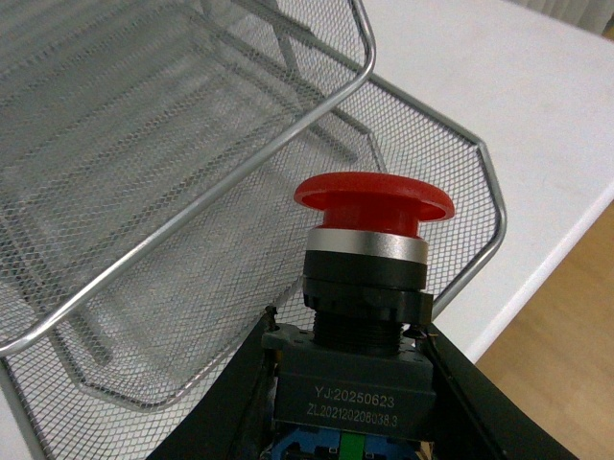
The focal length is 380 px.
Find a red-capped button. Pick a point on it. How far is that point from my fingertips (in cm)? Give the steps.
Where the fingertips would meet: pixel (340, 316), depth ≈ 10.2 cm
Red-capped button: pixel (371, 201), depth ≈ 8.2 cm
Ahead = object depth - fingertip depth = 8.2 - 10.2 = -2.0 cm
Right of the fingertips ≈ 0.5 cm
Down from the fingertips ≈ -2.9 cm
Straight-line distance = √(ahead² + right² + down²) = √((-2.0)² + 0.5² + (-2.9)²) = 3.6 cm
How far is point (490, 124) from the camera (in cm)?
34.4
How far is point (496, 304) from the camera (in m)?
0.268
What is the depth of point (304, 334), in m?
0.088
